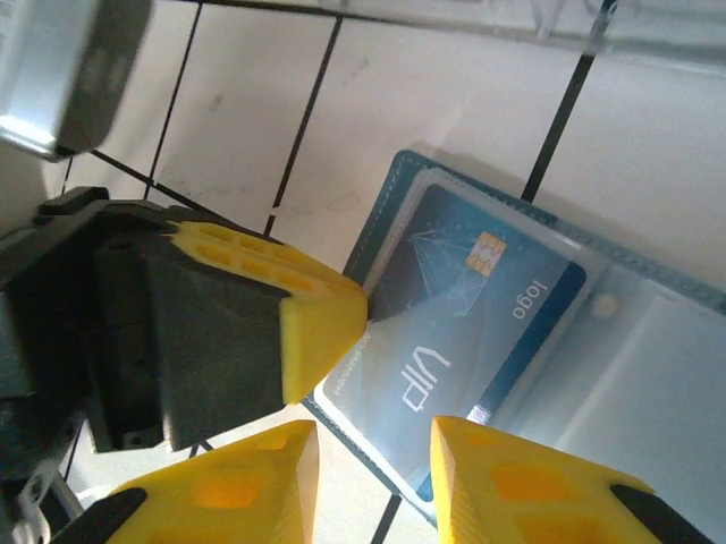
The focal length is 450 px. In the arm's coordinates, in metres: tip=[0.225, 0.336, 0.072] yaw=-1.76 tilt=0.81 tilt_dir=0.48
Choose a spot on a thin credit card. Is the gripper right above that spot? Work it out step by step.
Thin credit card: at (470, 294)
Going straight down, the gripper lands at: (462, 410)
Gap right in the image ≈ 0.006 m
Gap up in the image ≈ 0.035 m
Image right, in the arm's axes = (cos(yaw), sin(yaw)) = (cos(-1.76), sin(-1.76)) = (-0.188, -0.982)
Image up, in the arm's axes = (-sin(yaw), cos(yaw)) = (0.982, -0.188)
Move = gap right * image right + gap up * image up = 0.006 * (-0.188, -0.982) + 0.035 * (0.982, -0.188) = (0.033, -0.012) m
Goal = tip + move = (0.225, 0.336) + (0.033, -0.012) = (0.258, 0.324) m
Length of the move = sqrt(0.033^2 + (-0.012)^2) = 0.035 m
Lined up (within 0.02 m)? 0.035 >= 0.02, so no
